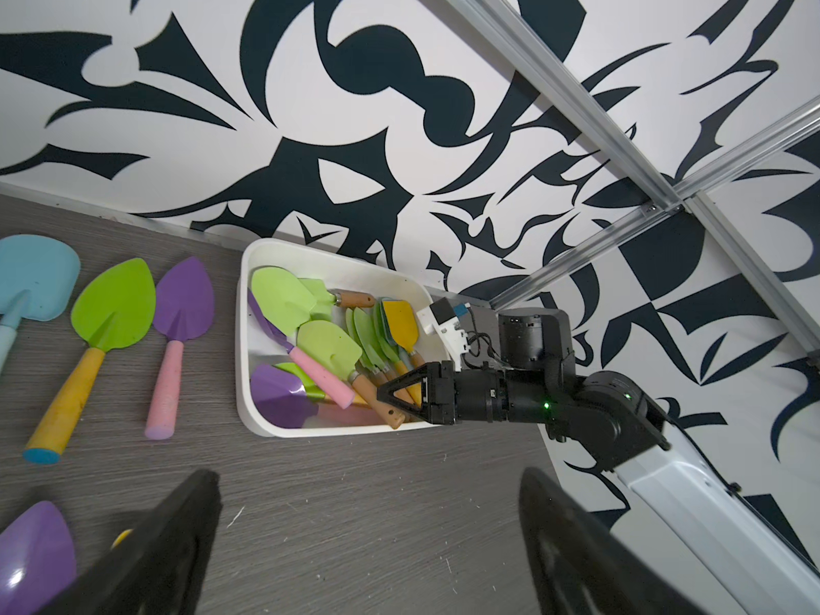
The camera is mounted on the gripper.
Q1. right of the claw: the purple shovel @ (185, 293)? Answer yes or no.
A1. No

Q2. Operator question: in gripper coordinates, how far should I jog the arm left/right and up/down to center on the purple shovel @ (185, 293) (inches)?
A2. It's 8.8 inches to the left and 4.2 inches down in the gripper's frame.

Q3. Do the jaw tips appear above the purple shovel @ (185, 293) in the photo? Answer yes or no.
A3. No.

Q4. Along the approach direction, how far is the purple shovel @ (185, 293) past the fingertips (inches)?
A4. That'd be 12.9 inches.

